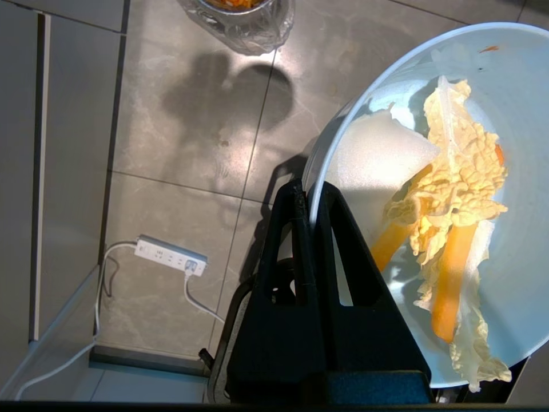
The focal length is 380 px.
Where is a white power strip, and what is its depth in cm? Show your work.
Location: (164, 253)
Edge pixels: (137, 243), (205, 268)
Apparent span = √((205 - 137)² + (268 - 243)²) = 72 px
True span ≈ 21.5 cm
Distance from the camera = focal length × true span / apparent span = 380 × 21.5 / 72 = 113.5 cm
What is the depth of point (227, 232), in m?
1.153
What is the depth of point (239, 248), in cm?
117.6
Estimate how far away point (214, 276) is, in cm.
120.7
